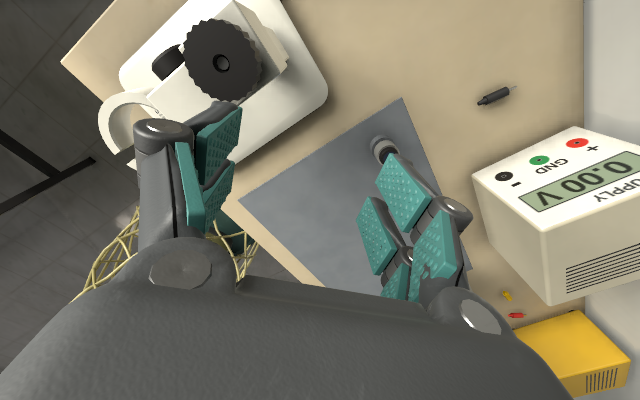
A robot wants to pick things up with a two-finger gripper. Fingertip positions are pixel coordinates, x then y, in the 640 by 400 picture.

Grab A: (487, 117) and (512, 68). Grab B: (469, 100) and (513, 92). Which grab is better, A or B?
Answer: A

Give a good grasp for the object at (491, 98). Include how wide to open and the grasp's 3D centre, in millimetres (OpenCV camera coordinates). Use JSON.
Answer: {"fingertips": [[492, 82], [497, 104]], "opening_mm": 35, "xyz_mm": [249, -151, 339]}

